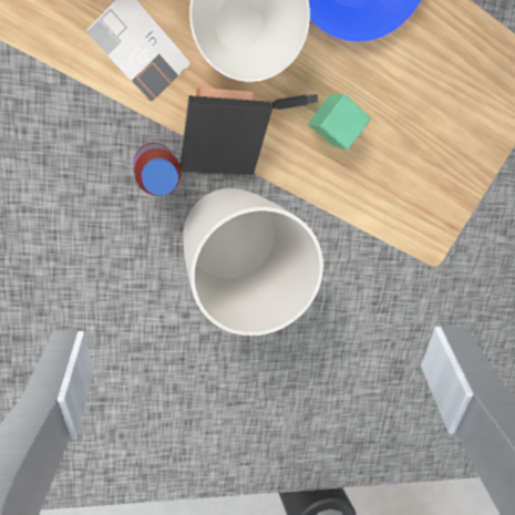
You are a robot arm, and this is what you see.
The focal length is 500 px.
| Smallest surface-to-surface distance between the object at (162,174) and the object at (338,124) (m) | 0.144 metres |
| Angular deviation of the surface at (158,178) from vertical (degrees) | 90 degrees |
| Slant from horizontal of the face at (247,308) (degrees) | 87 degrees |
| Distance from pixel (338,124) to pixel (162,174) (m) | 0.190 metres |
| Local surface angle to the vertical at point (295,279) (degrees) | 2 degrees |
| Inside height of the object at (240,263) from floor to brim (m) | 0.120 metres |
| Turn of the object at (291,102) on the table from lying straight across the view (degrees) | 8 degrees |
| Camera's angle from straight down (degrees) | 23 degrees |
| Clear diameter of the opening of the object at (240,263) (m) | 0.111 metres |
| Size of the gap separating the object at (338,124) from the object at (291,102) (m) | 0.008 metres |
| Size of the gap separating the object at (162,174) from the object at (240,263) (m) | 0.034 metres |
